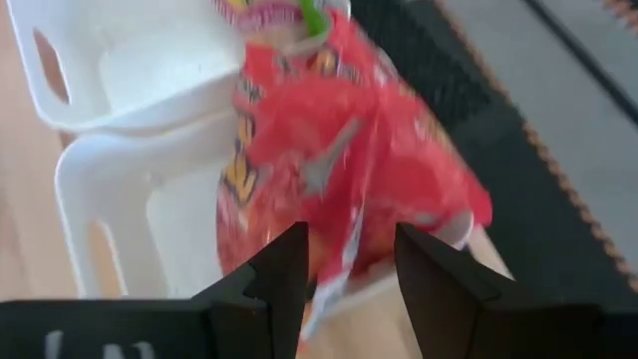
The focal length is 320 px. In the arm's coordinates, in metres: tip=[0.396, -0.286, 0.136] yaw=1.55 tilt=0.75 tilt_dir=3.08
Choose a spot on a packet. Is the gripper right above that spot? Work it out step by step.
Packet: at (344, 250)
Where the gripper would land: (344, 254)
Offset right in the image ≈ 0.000 m
Offset up in the image ≈ 0.001 m
Image right, in the arm's axes = (cos(yaw), sin(yaw)) = (cos(1.55), sin(1.55)) = (0.021, 1.000)
Image up, in the arm's axes = (-sin(yaw), cos(yaw)) = (-1.000, 0.021)
Move = offset right × image right + offset up × image up = 0.000 × (0.021, 1.000) + 0.001 × (-1.000, 0.021) = (-0.001, 0.000) m
Target = tip + move = (0.396, -0.286) + (-0.001, 0.000) = (0.395, -0.286) m
Length of the move = √((-0.001)² + 0.000²) = 0.001 m
Lined up (within 0.02 m)? 0.001 < 0.02, so yes
